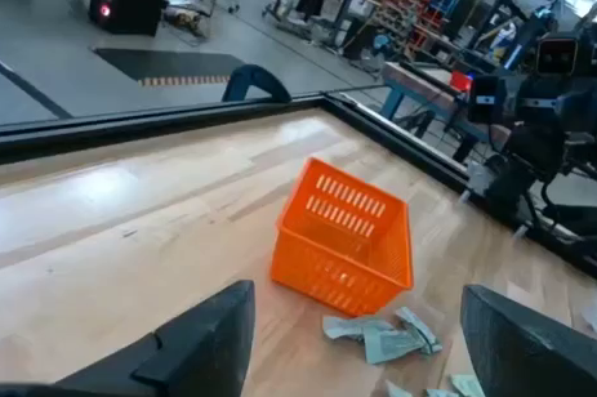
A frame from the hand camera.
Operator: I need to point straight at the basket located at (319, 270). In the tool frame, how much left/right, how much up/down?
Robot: left by 0.017 m, down by 0.077 m
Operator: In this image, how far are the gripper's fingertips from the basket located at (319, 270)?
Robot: 0.205 m
